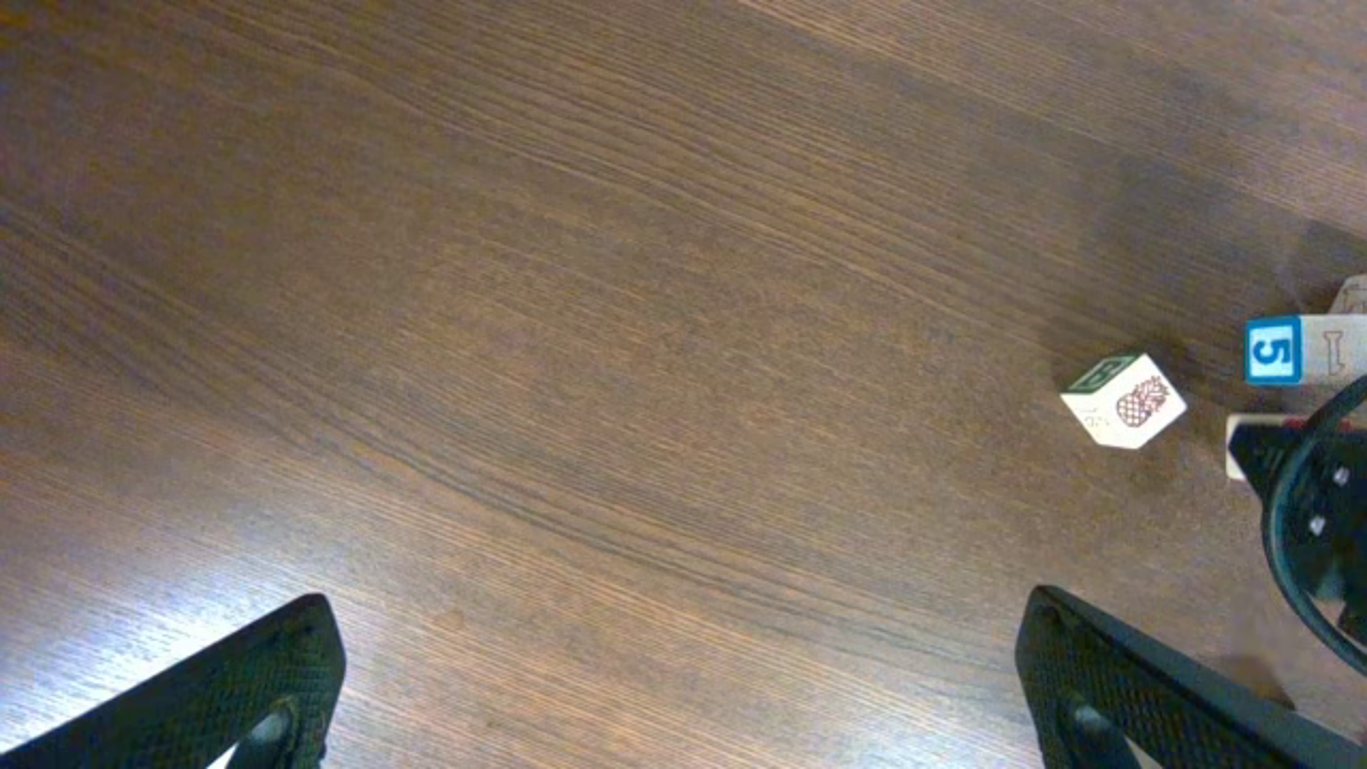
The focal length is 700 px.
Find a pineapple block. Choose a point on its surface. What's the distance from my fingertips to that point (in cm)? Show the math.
Where the fingertips would meet: at (678, 631), depth ≈ 9.5 cm
Pineapple block: at (1122, 398), depth ≈ 29.8 cm
Forward = object depth − fingertip depth = 29.8 − 9.5 = 20.3 cm
Right of the fingertips ≈ 19.0 cm
Down from the fingertips ≈ -2.8 cm
Straight-line distance = √(forward² + right² + down²) = √(20.3² + 19.0² + (-2.8)²) = 27.9 cm
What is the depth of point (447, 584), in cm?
32.8
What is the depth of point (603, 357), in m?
0.329
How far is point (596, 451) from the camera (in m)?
0.329
